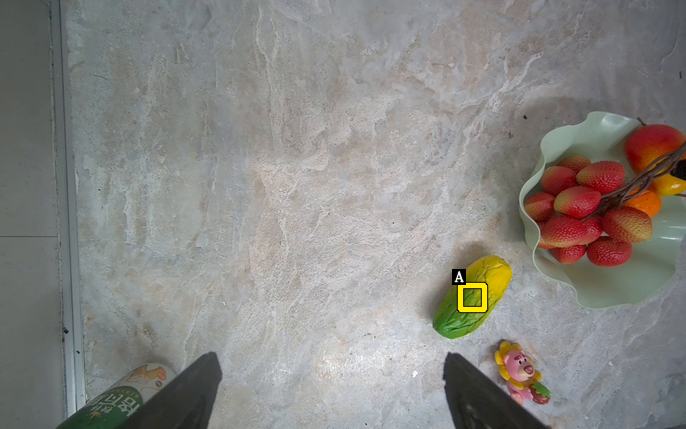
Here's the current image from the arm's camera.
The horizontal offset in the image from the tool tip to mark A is 17.8 centimetres to the right.
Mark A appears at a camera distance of 30.4 centimetres.
